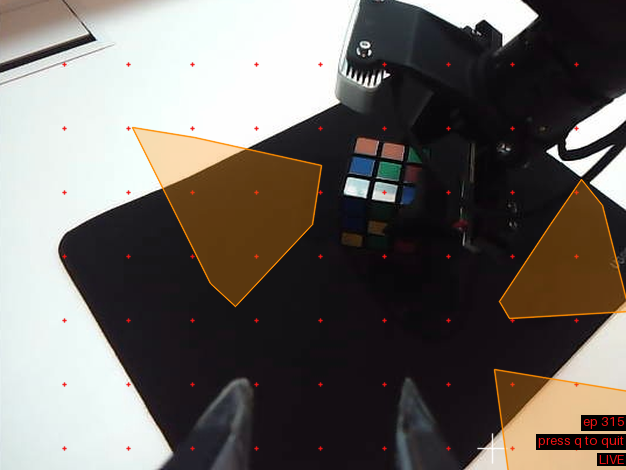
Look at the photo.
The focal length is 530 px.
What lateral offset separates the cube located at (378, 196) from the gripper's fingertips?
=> 0.008 m to the right
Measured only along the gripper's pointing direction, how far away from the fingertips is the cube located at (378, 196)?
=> 0.241 m
